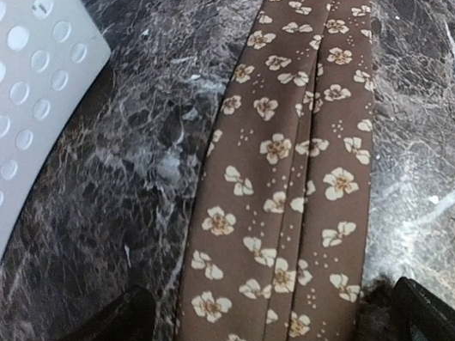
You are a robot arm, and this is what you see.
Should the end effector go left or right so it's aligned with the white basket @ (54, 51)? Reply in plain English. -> Relative to my fingers, the white basket @ (54, 51) is on my left.
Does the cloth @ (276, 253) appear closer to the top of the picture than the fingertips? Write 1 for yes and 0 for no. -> 1.
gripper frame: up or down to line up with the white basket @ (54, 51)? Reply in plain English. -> For pointing at the white basket @ (54, 51), the required vertical shift in the gripper's frame is up.
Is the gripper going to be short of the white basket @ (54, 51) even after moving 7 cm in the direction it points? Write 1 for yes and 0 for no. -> 0
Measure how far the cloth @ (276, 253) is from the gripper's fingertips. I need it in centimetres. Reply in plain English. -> The distance from the fingertips to the cloth @ (276, 253) is 1.8 cm.
